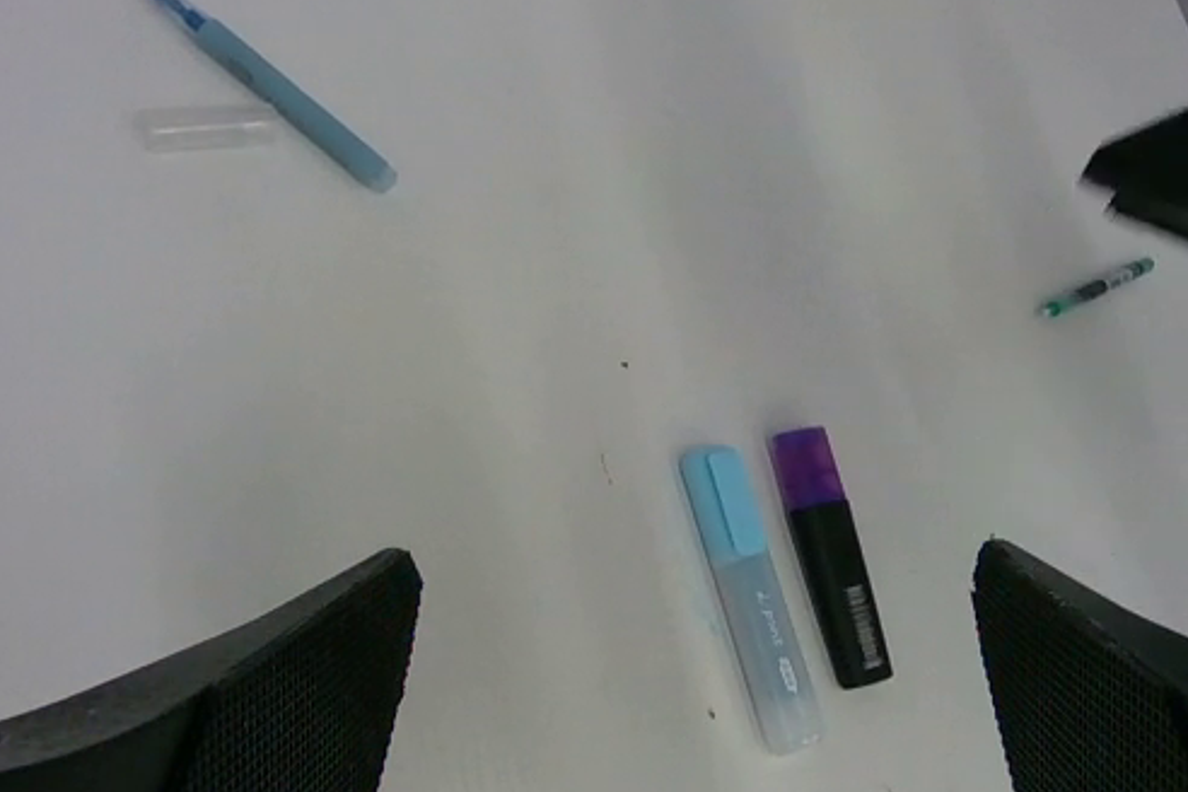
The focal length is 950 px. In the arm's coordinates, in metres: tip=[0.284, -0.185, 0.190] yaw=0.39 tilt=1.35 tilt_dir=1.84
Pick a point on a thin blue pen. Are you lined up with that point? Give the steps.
Thin blue pen: at (271, 83)
Going straight down, the gripper lands at: (422, 723)
Gap right in the image ≈ -0.084 m
Gap up in the image ≈ 0.214 m
Image right, in the arm's axes = (cos(yaw), sin(yaw)) = (cos(0.39), sin(0.39)) = (0.925, 0.380)
Image up, in the arm's axes = (-sin(yaw), cos(yaw)) = (-0.380, 0.925)
Move = gap right · image right + gap up · image up = -0.084 · (0.925, 0.380) + 0.214 · (-0.380, 0.925) = (-0.159, 0.166) m
New position = tip + move = (0.284, -0.185) + (-0.159, 0.166) = (0.125, -0.019) m
Distance to move = √((-0.159)² + 0.166²) = 0.230 m
Lined up (within 0.02 m)? 0.230 ≥ 0.02, so no
